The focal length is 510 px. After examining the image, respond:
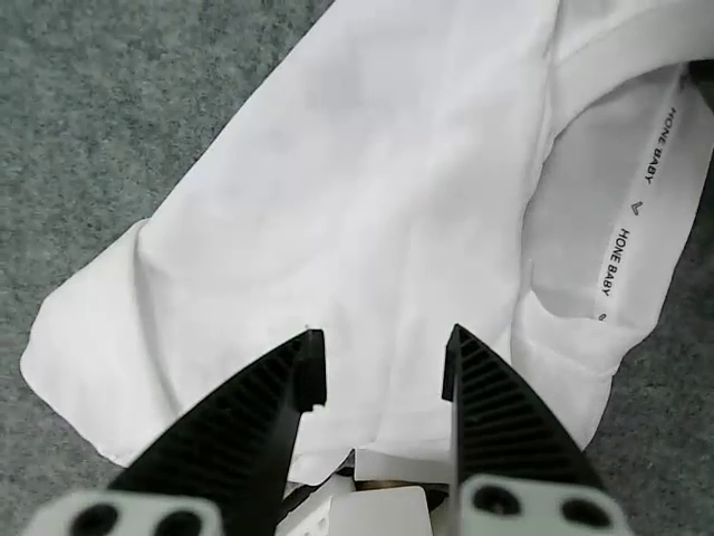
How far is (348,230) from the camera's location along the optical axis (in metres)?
0.21

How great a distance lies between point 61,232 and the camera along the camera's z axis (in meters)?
0.22

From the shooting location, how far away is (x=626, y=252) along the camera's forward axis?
8.35 inches

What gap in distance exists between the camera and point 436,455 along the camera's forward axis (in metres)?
0.23

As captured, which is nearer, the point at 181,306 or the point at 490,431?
the point at 490,431

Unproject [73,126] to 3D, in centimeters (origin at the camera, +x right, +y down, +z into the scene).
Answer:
(-10.9, -5.4, 20.4)

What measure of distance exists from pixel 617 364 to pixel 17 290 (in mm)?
268

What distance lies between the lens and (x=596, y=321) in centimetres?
22.0

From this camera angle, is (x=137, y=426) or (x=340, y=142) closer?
(x=340, y=142)

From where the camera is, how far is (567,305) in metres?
0.22

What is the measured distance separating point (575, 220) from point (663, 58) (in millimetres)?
66

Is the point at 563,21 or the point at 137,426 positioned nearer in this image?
the point at 563,21

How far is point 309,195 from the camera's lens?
0.680 ft

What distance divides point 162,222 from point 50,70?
0.07 m

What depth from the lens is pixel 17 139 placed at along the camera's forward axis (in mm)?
206

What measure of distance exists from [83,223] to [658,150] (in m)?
0.24

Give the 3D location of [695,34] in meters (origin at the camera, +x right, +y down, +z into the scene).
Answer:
(0.130, -0.084, 0.185)

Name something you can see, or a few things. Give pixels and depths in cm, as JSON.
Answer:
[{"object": "white shirt", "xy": [367, 189], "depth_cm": 20.4}]
